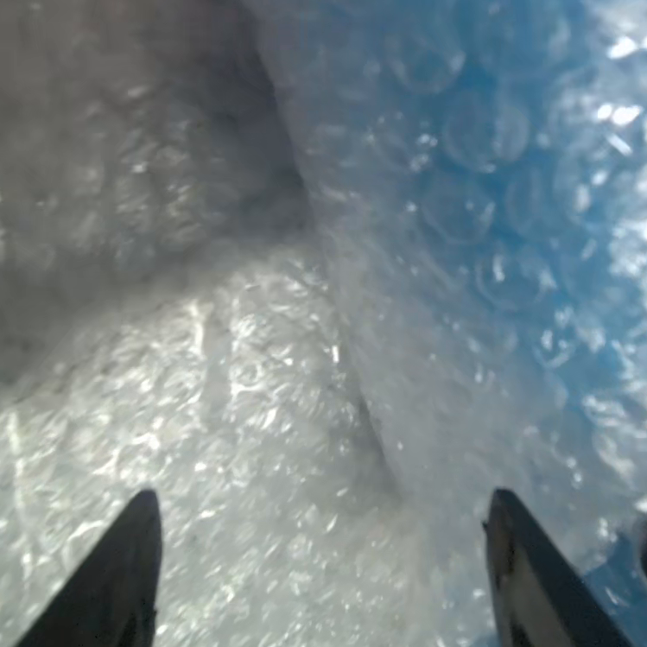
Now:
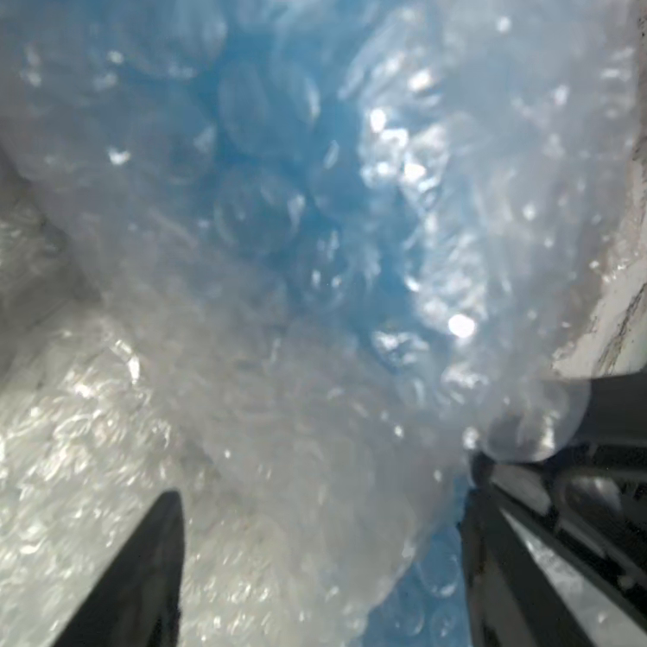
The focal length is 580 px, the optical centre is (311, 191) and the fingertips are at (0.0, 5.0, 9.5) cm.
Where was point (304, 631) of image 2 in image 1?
[444, 617]
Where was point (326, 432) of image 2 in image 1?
[503, 456]
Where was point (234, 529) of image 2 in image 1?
[384, 517]
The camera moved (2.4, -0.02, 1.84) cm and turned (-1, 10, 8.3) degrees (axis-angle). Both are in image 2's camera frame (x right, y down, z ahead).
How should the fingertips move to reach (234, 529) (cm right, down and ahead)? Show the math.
In image 1: (384, 517)
Lens distortion: small
Without the rotation = (384, 517) rotated by (1, -10, -8.3) degrees = (327, 493)
Shift in x = 327 - 234 = 93 px
Pixels from centre = 327 - 311 = 16 px
Depth = (focal length · move right - pixels from centre · move ahead) / shift = (580 · 2.4 - 16 · 1.84) / 93 = (1392 - 29.44) / 93 = 1362.56 / 93 = 14.7 cm
Right of the camera ≈ -2.0 cm
Down from the camera ≈ 8.1 cm
Offset = (right, down, depth) - fingertips = (-2.0, 8.1, 14.7) - (0.0, 5.0, 9.5) = (-2.0, 3.1, 5.2) cm
Would closing now pinch that exact spot? no
